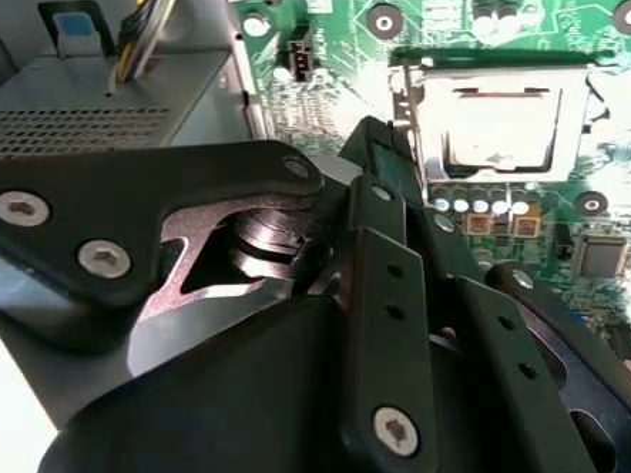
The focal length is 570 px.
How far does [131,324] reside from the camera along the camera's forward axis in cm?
7.6

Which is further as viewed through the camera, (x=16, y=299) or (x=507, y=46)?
(x=507, y=46)

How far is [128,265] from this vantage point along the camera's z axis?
0.250 feet

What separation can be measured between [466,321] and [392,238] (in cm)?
2.4

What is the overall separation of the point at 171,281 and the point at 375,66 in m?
0.121

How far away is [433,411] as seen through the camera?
7.1 centimetres

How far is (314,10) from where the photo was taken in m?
0.180

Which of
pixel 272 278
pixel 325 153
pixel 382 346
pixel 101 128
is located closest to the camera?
pixel 382 346

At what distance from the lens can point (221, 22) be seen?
0.200 m

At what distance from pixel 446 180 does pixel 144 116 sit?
0.109m

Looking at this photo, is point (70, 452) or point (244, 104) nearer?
point (70, 452)

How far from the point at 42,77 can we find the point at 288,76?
3.90 inches

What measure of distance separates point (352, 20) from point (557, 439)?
0.145 meters

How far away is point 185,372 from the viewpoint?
70 millimetres

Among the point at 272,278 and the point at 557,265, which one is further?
the point at 557,265

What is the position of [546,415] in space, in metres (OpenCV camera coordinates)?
(0.032, 0.025, 0.078)

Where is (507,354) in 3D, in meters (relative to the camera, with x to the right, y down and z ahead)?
(0.029, 0.018, 0.086)

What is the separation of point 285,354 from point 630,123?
0.162 meters

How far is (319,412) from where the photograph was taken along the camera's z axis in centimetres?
7.2

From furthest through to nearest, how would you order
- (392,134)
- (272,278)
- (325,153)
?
1. (325,153)
2. (392,134)
3. (272,278)

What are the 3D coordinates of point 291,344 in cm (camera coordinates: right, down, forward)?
(-0.3, 1.5, 8.0)

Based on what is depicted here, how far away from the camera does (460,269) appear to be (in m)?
0.115

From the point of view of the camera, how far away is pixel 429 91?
18.7cm
